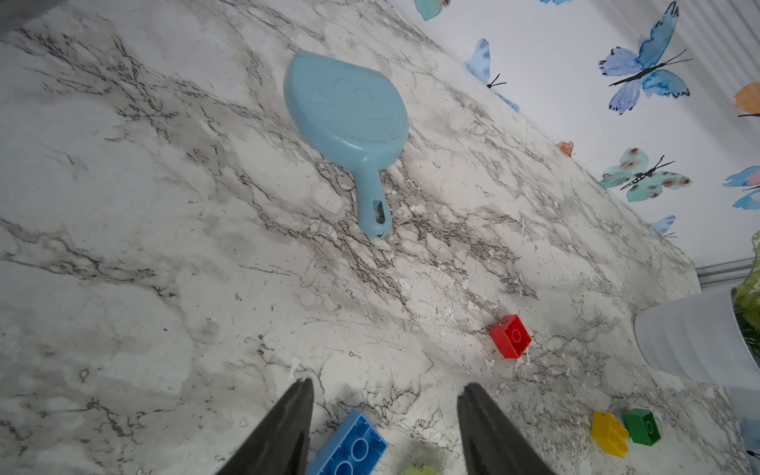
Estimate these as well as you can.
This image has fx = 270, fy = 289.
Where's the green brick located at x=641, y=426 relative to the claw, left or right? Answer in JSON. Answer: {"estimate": "right"}
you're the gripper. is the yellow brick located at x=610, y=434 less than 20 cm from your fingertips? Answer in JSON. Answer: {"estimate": false}
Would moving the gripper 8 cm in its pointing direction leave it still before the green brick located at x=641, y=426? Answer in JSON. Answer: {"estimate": true}
